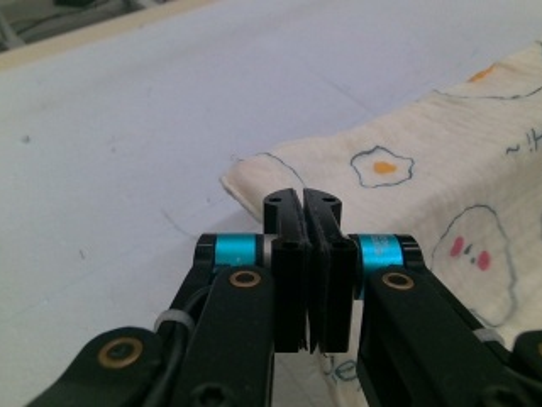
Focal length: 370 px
Of the spot at pixel (x=132, y=143) and the cloth at (x=498, y=170), the shallower in depth is the cloth at (x=498, y=170).
The spot at pixel (x=27, y=185) appears at a camera distance of 8 inches.
The spot at pixel (x=49, y=285) is farther from the camera than the spot at pixel (x=322, y=262) by 3 inches.
Out of the spot at pixel (x=209, y=70) and the spot at pixel (x=441, y=306), closest to the camera is the spot at pixel (x=441, y=306).
The spot at pixel (x=488, y=306) appears at a camera distance of 6 inches.
